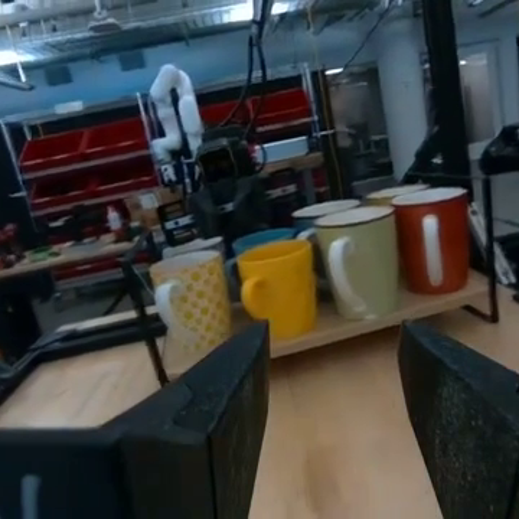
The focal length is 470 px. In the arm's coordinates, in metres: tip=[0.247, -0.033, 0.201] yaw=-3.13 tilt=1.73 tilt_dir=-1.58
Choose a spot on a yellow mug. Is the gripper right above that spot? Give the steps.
Yellow mug: pixel (276, 265)
Going straight down, the gripper lands: below the image
Gap right in the image ~ -0.049 m
Gap up in the image ~ 0.403 m
Image right, in the arm's axes = (cos(yaw), sin(yaw)) = (cos(-3.13), sin(-3.13)) = (-1.000, -0.012)
Image up, in the arm's axes = (-sin(yaw), cos(yaw)) = (0.012, -1.000)
Move = gap right * image right + gap up * image up = -0.049 * (-1.000, -0.012) + 0.403 * (0.012, -1.000) = (0.054, -0.402) m
New position = tip + move = (0.247, -0.033) + (0.054, -0.402) = (0.301, -0.435) m
Length of the move = sqrt(0.054**2 + (-0.402)**2) = 0.406 m
Lined up (within 0.02 m)? 0.406 >= 0.02, so no
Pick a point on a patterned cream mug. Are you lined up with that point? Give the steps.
Patterned cream mug: pixel (189, 278)
Going straight down, the gripper lands: below the image
Gap right in the image ~ -0.148 m
Gap up in the image ~ 0.406 m
Image right, in the arm's axes = (cos(yaw), sin(yaw)) = (cos(-3.13), sin(-3.13)) = (-1.000, -0.012)
Image up, in the arm's axes = (-sin(yaw), cos(yaw)) = (0.012, -1.000)
Move = gap right * image right + gap up * image up = -0.148 * (-1.000, -0.012) + 0.406 * (0.012, -1.000) = (0.153, -0.404) m
New position = tip + move = (0.247, -0.033) + (0.153, -0.404) = (0.400, -0.437) m
Length of the move = sqrt(0.153**2 + (-0.404)**2) = 0.432 m
Lined up (within 0.02 m)? 0.432 >= 0.02, so no
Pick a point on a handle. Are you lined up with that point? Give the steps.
Handle: pixel (343, 245)
Going straight down, the gripper lands: below the image
Gap right in the image ~ 0.028 m
Gap up in the image ~ 0.421 m
Image right, in the arm's axes = (cos(yaw), sin(yaw)) = (cos(-3.13), sin(-3.13)) = (-1.000, -0.012)
Image up, in the arm's axes = (-sin(yaw), cos(yaw)) = (0.012, -1.000)
Move = gap right * image right + gap up * image up = 0.028 * (-1.000, -0.012) + 0.421 * (0.012, -1.000) = (-0.023, -0.421) m
New position = tip + move = (0.247, -0.033) + (-0.023, -0.421) = (0.224, -0.454) m
Length of the move = sqrt((-0.023)**2 + (-0.421)**2) = 0.422 m
Lined up (within 0.02 m)? 0.422 >= 0.02, so no
